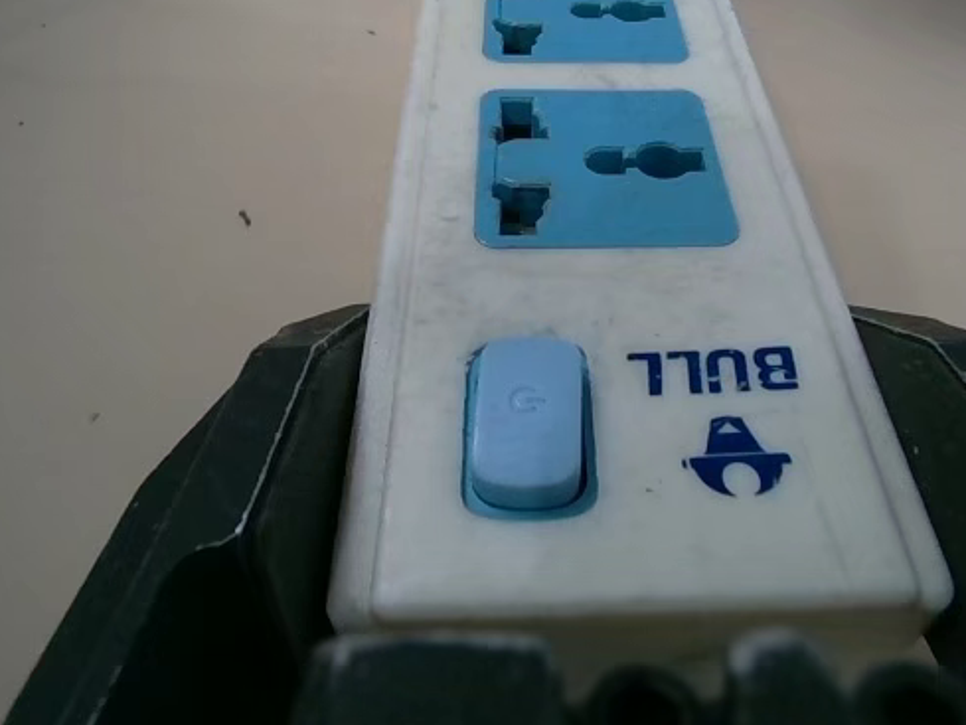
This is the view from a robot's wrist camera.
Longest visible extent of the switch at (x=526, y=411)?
1.6 cm
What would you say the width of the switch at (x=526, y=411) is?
1.0 cm
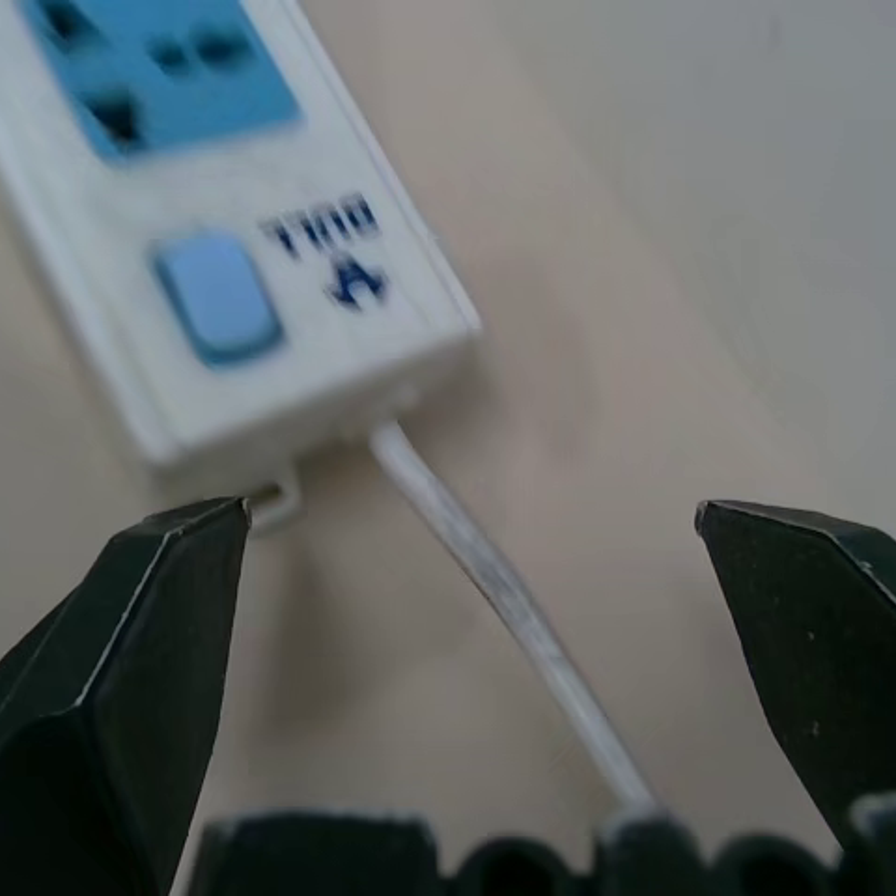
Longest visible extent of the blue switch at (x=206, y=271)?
2.2 cm
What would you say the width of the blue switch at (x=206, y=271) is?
1.4 cm
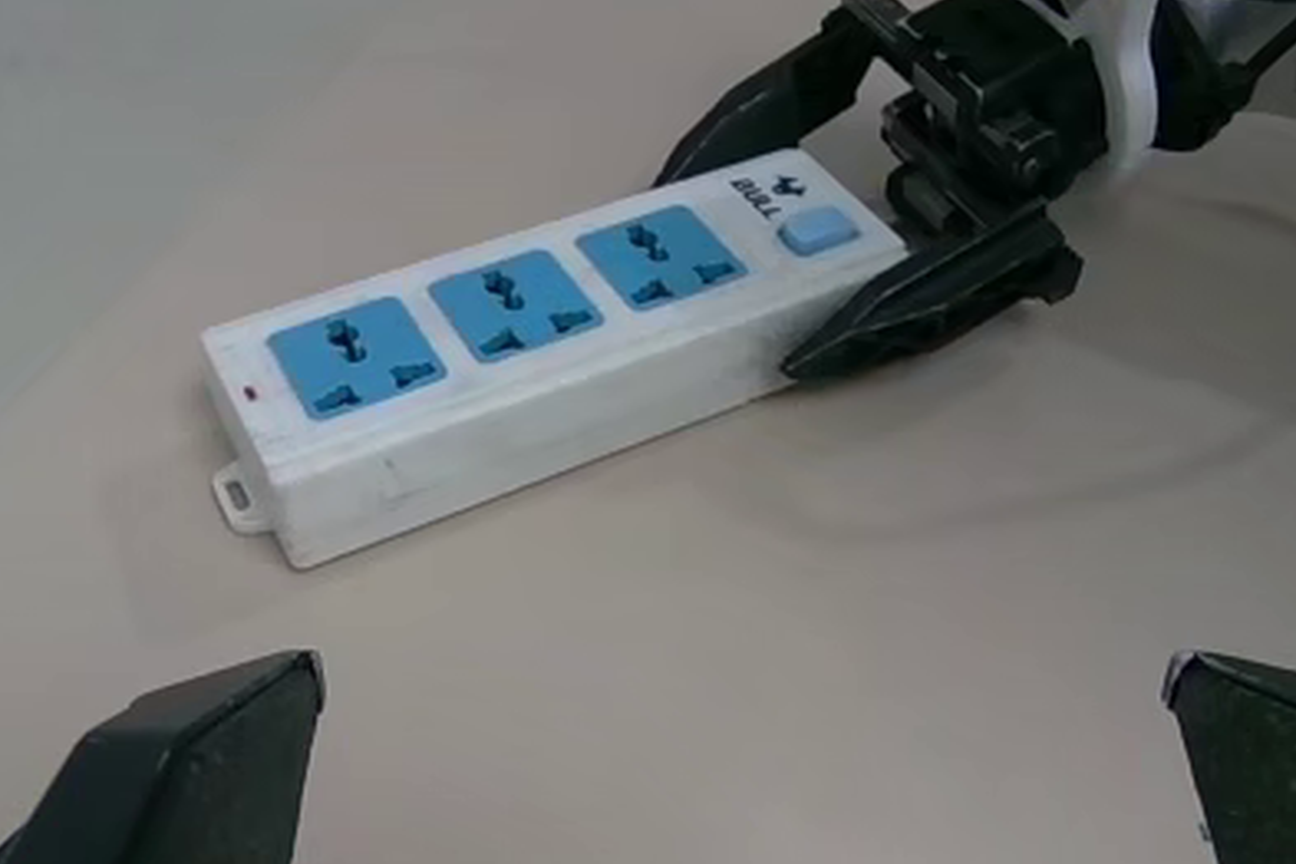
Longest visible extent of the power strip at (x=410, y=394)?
17.7 cm
